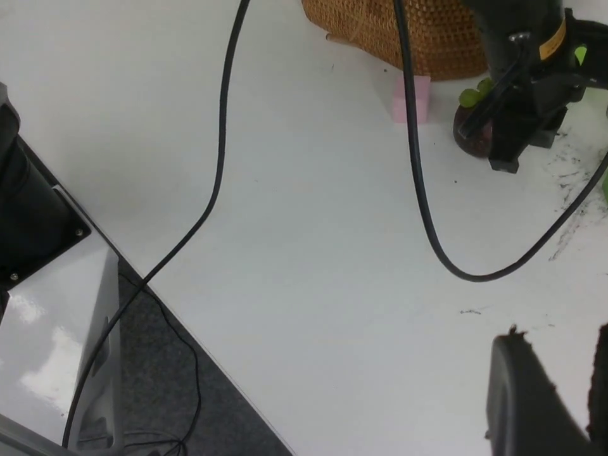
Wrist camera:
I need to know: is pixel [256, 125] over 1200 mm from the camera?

no

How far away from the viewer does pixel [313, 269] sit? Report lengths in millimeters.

520 mm

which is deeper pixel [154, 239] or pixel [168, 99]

pixel [168, 99]

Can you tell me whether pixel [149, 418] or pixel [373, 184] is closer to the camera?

pixel [373, 184]

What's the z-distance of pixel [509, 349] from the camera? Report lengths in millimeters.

100 mm

